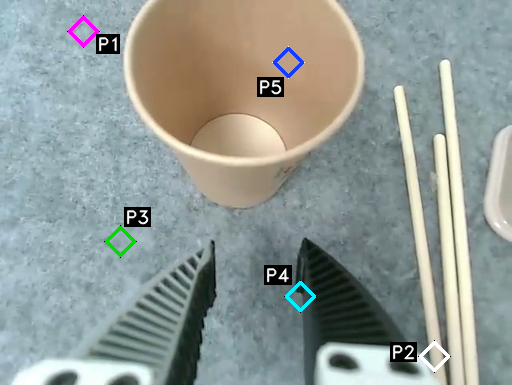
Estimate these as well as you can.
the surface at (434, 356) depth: 17 centimeters
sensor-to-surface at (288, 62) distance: 15 centimeters
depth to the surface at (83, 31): 21 centimeters
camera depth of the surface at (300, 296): 18 centimeters
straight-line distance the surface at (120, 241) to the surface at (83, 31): 13 centimeters
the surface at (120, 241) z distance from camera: 18 centimeters
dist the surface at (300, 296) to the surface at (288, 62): 11 centimeters
